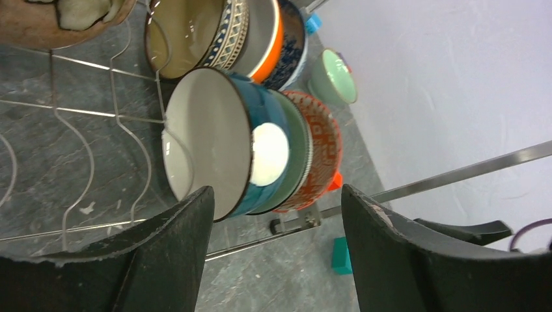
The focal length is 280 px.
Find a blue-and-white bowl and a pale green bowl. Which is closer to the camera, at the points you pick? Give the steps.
Blue-and-white bowl: at (286, 73), depth ~ 27.6 cm
Pale green bowl: at (332, 87), depth ~ 51.5 cm
Depths: 27.6 < 51.5
Answer: blue-and-white bowl
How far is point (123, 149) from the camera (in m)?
0.252
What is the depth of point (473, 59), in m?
0.572
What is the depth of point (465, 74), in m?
0.584
